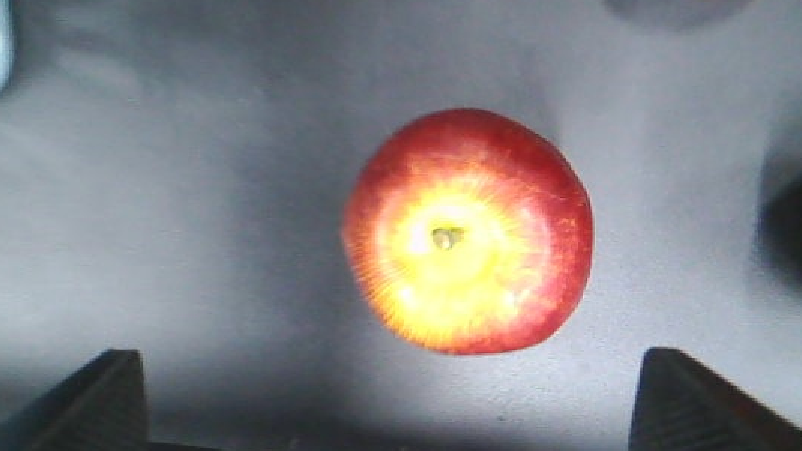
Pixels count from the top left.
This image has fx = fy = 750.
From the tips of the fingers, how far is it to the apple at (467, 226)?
8.8 centimeters
